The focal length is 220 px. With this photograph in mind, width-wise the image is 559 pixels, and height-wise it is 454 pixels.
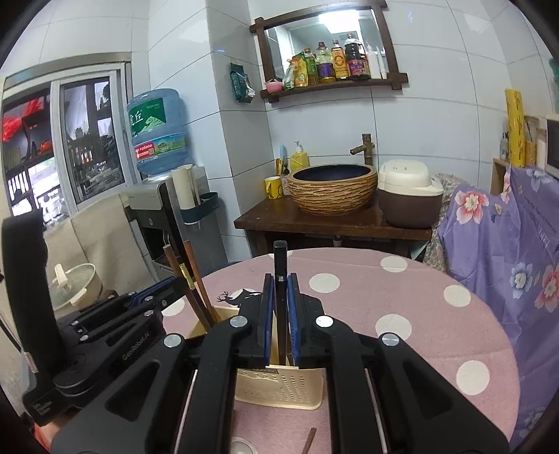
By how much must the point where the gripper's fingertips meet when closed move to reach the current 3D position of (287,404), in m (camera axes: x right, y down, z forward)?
(0.010, 0.213, 0.091)

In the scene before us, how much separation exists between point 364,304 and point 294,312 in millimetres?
364

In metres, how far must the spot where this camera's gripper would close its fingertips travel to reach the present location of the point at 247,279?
0.422

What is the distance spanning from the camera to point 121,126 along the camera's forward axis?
80.6 cm

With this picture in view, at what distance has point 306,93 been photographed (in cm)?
97.5

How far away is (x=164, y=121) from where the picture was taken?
2.403 feet

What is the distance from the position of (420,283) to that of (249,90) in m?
0.995

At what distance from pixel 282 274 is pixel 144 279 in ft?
3.841

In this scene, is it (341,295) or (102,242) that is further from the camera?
(102,242)

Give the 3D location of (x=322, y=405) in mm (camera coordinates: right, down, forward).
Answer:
(60, 252, 216)

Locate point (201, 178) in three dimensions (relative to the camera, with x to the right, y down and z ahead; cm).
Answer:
(-37.2, -22.1, 95.1)

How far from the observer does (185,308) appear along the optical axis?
17.68 inches

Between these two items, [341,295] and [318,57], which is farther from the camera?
[318,57]

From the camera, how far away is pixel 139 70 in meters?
0.779

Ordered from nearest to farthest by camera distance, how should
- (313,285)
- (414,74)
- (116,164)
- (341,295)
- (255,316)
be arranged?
(255,316), (341,295), (313,285), (414,74), (116,164)

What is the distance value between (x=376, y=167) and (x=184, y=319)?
1055mm

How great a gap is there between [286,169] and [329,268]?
0.704 m

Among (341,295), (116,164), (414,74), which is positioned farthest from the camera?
(116,164)

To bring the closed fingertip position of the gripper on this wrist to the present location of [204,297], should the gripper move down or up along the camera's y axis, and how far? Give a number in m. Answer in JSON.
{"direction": "down", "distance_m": 0.047}

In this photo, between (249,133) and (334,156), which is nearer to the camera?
(249,133)

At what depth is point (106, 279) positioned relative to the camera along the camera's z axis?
0.768m

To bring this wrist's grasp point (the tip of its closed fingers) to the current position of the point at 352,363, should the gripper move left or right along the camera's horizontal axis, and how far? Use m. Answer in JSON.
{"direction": "right", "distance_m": 0.021}

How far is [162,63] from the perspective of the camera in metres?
0.778

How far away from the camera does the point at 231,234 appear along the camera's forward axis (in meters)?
1.066

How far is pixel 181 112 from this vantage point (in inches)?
34.03

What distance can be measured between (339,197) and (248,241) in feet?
1.662

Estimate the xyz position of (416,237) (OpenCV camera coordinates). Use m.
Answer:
(0.451, 0.039, 0.603)
